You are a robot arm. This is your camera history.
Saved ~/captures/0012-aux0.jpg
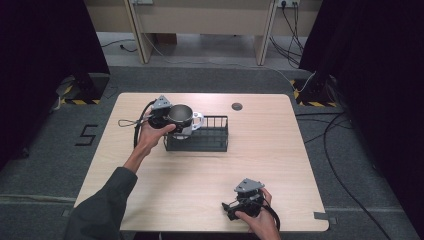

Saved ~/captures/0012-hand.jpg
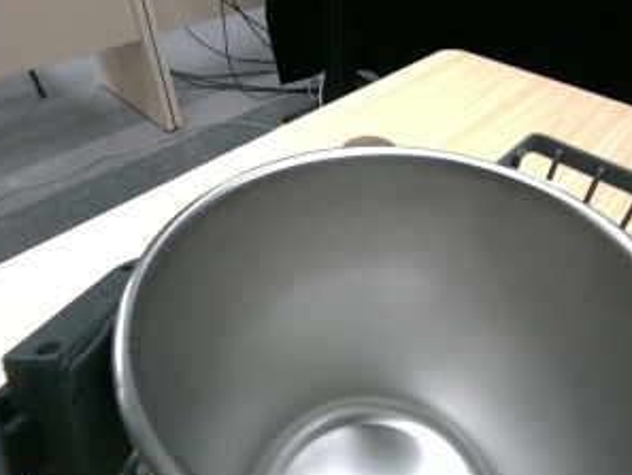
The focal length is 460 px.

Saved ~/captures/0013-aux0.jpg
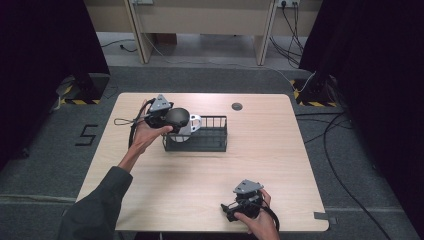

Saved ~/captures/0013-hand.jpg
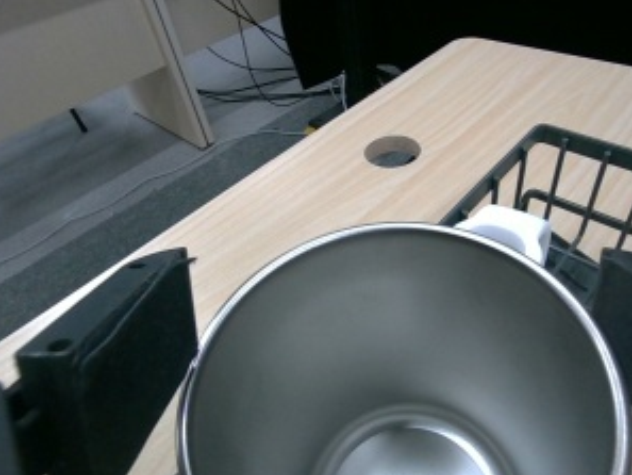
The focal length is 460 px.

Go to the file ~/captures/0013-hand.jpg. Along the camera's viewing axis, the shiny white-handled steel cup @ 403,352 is 12.0 centimeters out.
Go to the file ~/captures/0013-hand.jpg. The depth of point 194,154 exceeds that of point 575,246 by 150.8 centimeters.
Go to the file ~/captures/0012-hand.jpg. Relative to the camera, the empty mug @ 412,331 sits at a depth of 10.5 centimeters.
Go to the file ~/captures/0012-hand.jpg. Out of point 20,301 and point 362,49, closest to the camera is point 20,301.
